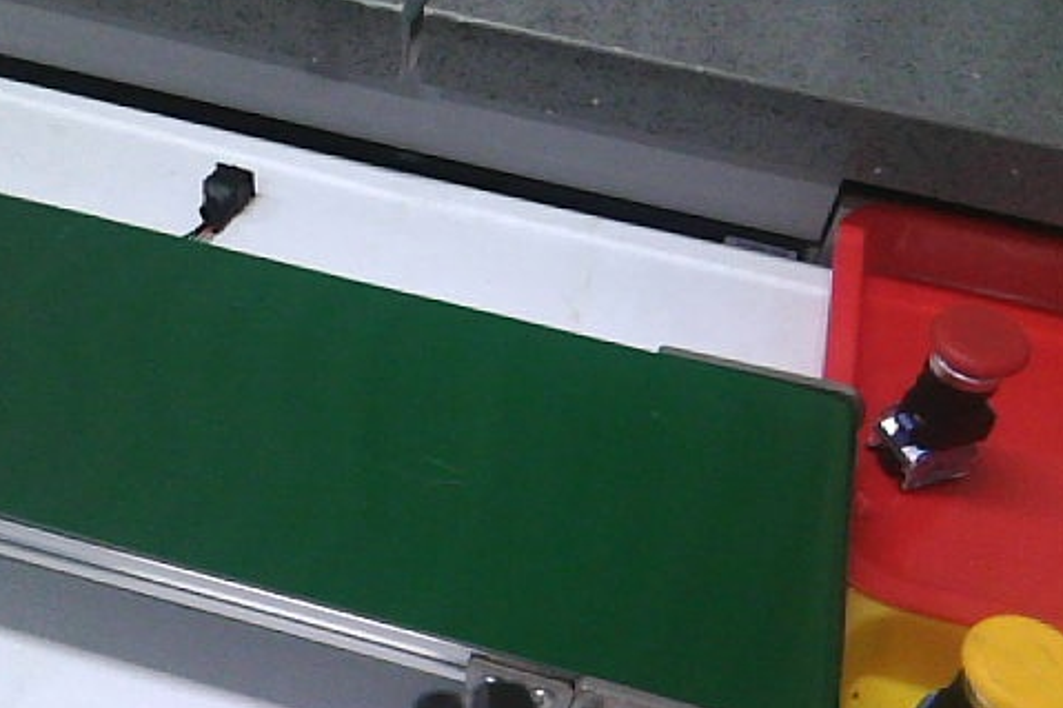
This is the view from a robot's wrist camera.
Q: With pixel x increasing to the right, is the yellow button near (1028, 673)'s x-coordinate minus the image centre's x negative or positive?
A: positive
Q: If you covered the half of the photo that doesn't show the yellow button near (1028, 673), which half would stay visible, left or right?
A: right
